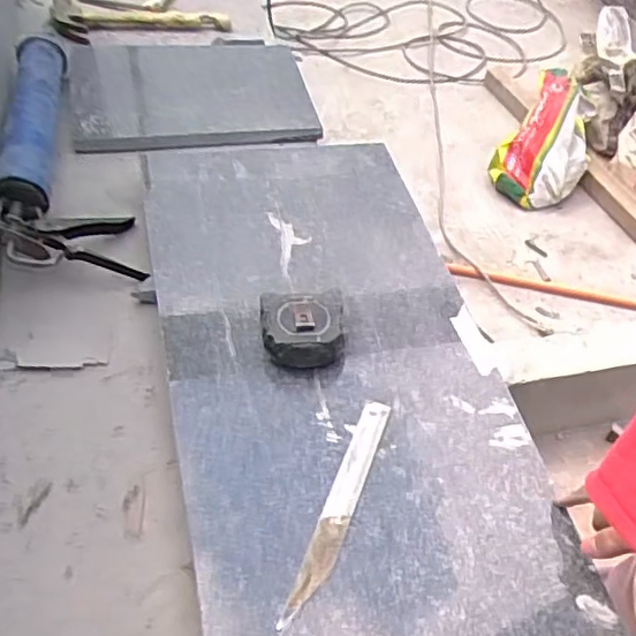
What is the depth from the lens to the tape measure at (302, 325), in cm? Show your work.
Opposite edges: (260, 330), (345, 330)
Actual size parallel to the image plane ≈ 8.5 cm
Size in the image = 345 − 260 = 85 px
Focal length ≈ 690 px
Depth = focal length × actual size / size in the image = 690 × 8.5 / 85 = 69.0 cm
